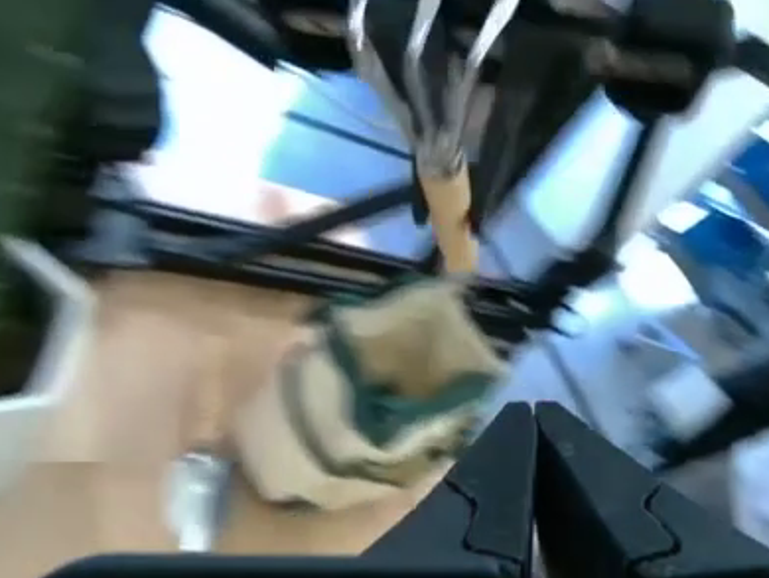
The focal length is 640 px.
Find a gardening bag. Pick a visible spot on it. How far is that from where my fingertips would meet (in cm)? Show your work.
Where the fingertips would meet: pixel (528, 429), depth ≈ 11.0 cm
Gardening bag: pixel (359, 417), depth ≈ 44.2 cm
Forward = object depth − fingertip depth = 44.2 − 11.0 = 33.2 cm
Right of the fingertips ≈ -8.6 cm
Down from the fingertips ≈ 4.9 cm
Straight-line distance = √(forward² + right² + down²) = √(33.2² + (-8.6)² + 4.9²) = 34.6 cm
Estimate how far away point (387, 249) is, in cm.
76.5
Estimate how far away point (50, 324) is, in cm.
32.5
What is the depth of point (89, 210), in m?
0.51
